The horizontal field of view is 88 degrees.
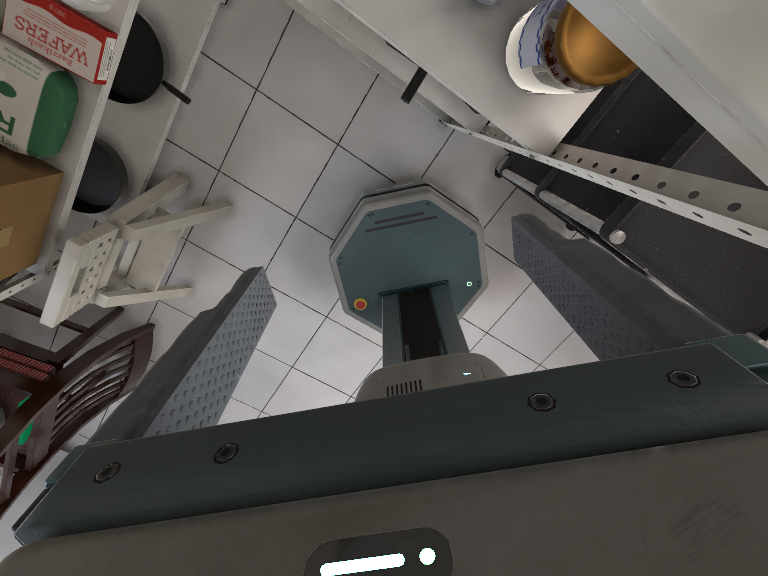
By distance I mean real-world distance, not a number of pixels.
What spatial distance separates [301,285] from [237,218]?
1.230 feet

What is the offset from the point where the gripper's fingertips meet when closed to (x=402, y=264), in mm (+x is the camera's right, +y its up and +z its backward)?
(63, 69, -1186)

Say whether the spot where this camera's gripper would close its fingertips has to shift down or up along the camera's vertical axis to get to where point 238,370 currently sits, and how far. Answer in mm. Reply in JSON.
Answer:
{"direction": "down", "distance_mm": 46}

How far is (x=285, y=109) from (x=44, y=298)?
135.9cm

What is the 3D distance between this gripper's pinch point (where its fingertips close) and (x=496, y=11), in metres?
0.466

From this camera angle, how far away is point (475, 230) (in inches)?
52.92

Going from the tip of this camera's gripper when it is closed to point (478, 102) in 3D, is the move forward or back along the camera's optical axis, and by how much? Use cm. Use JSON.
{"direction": "forward", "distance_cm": 33.6}

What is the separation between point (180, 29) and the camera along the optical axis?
1.250 meters

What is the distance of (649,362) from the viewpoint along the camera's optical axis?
2.87 inches

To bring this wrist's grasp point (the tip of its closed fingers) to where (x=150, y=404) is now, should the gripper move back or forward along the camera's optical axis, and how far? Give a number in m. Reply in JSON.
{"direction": "back", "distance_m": 0.096}

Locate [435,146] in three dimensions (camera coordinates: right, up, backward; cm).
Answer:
(19.2, 52.7, -147.3)

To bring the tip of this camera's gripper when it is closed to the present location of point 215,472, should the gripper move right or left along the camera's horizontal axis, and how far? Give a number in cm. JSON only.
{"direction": "left", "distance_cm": 3.2}

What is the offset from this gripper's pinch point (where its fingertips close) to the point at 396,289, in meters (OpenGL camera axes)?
(0.043, -0.019, -1.224)

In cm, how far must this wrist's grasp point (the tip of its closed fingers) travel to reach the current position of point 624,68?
34.9

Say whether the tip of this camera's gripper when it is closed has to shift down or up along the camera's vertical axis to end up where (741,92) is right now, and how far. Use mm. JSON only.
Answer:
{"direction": "up", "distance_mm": 51}

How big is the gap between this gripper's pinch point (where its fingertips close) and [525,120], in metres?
0.455

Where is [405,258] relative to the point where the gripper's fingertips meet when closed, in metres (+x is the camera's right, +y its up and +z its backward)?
(0.073, 0.090, -1.177)

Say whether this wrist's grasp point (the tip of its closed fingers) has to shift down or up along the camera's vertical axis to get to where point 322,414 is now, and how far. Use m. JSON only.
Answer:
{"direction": "down", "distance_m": 0.038}

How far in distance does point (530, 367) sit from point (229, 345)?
6.392ft

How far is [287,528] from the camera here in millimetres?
57
